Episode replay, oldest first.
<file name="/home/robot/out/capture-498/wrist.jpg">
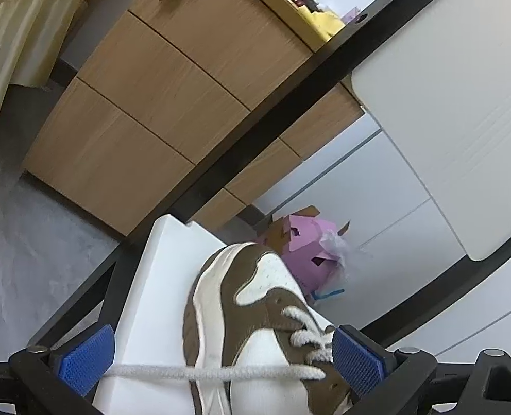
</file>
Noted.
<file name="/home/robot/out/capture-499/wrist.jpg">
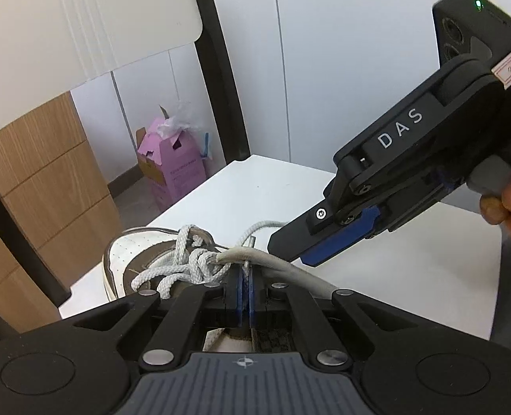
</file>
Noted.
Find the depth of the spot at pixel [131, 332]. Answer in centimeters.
7.0 centimetres
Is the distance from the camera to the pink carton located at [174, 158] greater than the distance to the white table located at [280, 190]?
Yes
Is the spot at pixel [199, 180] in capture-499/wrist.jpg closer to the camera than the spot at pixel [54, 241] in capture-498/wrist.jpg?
No
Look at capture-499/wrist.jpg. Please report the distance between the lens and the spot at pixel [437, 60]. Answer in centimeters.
36.8 centimetres
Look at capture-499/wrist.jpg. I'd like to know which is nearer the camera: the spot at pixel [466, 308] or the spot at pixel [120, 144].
The spot at pixel [466, 308]
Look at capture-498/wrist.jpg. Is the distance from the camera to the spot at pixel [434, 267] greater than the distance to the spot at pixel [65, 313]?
Yes
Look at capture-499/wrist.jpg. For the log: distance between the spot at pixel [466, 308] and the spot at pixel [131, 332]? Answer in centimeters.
25.9 centimetres
